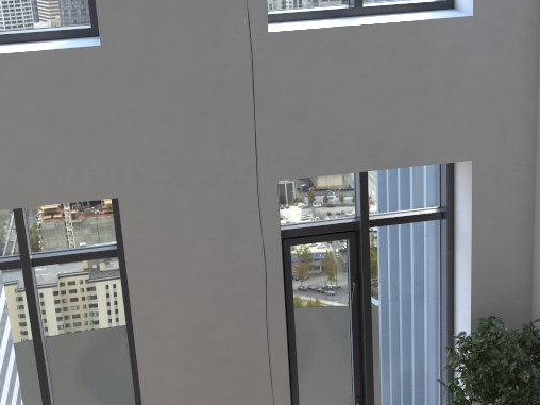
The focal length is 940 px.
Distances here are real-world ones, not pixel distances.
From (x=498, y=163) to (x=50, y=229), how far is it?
3.01 meters

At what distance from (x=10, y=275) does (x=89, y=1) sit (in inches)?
76.2

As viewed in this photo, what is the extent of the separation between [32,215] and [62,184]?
63 centimetres

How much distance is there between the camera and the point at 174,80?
5682 millimetres

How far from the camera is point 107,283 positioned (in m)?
6.53

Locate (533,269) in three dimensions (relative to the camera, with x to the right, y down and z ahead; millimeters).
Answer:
(1823, 463, 6491)

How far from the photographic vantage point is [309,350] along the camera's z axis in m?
6.94

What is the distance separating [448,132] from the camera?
6.07m

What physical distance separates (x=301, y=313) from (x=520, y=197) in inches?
69.4

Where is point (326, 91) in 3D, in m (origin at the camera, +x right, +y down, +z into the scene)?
(0.36, -0.69, 5.85)

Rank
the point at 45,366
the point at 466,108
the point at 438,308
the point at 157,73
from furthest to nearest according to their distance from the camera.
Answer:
1. the point at 438,308
2. the point at 45,366
3. the point at 466,108
4. the point at 157,73

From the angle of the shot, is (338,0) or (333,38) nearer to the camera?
(333,38)

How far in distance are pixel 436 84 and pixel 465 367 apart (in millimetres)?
1966

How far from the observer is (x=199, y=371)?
633 cm

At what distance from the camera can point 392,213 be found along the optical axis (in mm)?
6701

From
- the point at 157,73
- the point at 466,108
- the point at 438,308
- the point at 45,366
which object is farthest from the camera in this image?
the point at 438,308

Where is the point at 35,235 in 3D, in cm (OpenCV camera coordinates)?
(-156, 22, 634)

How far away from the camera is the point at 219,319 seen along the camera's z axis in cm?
623

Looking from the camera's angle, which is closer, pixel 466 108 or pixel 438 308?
pixel 466 108

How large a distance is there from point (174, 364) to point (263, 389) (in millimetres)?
639

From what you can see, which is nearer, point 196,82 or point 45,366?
point 196,82

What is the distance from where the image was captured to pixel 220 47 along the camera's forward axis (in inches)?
223

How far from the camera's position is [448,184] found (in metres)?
6.56
